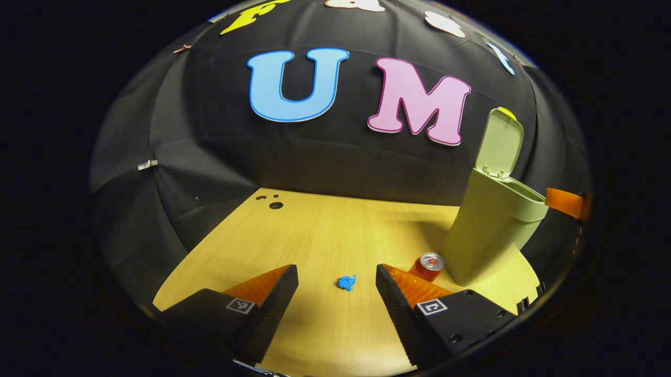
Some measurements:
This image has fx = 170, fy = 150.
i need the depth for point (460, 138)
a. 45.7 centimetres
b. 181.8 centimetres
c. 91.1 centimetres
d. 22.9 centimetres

a

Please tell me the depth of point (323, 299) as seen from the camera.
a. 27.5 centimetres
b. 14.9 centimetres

a

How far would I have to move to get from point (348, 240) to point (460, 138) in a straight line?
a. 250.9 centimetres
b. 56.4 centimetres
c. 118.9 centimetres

b

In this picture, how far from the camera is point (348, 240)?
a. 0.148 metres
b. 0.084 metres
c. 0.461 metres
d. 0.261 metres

c

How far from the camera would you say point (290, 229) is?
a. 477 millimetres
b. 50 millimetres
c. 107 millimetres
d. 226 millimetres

a

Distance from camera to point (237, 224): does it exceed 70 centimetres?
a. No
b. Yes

a

